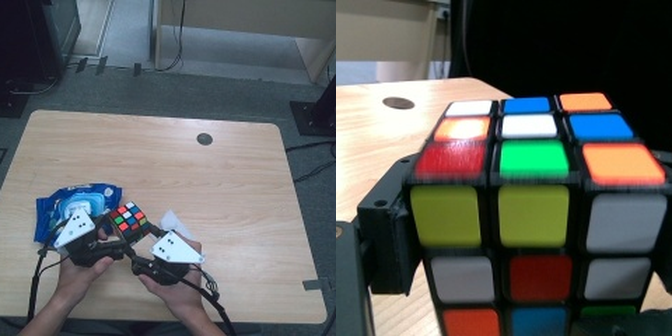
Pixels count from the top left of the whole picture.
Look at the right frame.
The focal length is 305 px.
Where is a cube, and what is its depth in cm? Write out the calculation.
Location: (534, 160)
Edge pixels: (415, 225), (668, 206)
Apparent size = sqrt((668 - 415)^2 + (225 - 206)^2) = 254 px
Real size: about 5.7 cm
Distance from the camera = focal length * real size / apparent size = 305 * 5.7 / 254 = 6.8 cm
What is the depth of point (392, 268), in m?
0.073
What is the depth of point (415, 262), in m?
0.079
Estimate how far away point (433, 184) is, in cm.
6.7
